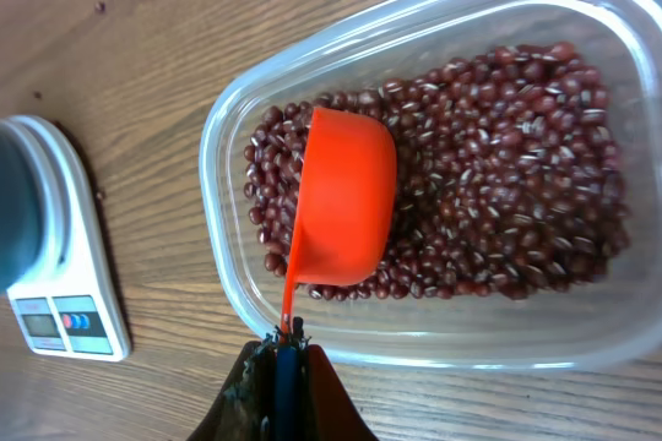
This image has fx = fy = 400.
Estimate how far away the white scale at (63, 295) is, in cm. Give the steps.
Physical span: about 21.5 cm
Edges: (18, 117), (79, 358)
Span in pixels = sqrt((79 - 18)^2 + (358 - 117)^2) = 249 px
Depth = focal length * physical span / span in pixels = 400 * 21.5 / 249 = 34.5 cm
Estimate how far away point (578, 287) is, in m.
0.150
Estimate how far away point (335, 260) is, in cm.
12.7
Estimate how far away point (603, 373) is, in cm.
16.8
